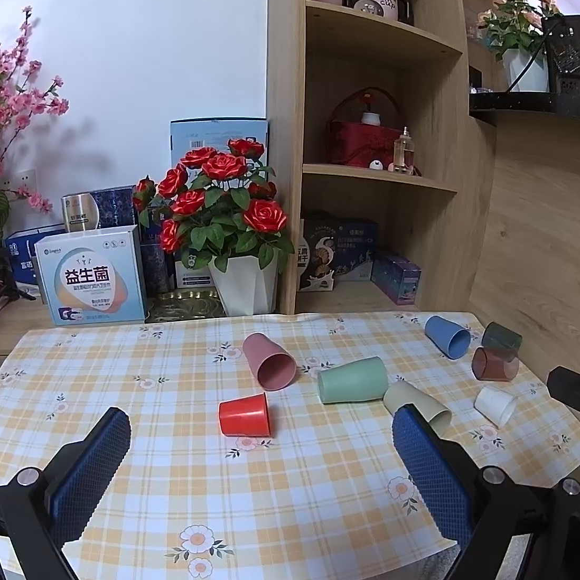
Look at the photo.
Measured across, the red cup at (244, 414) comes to 7 centimetres.
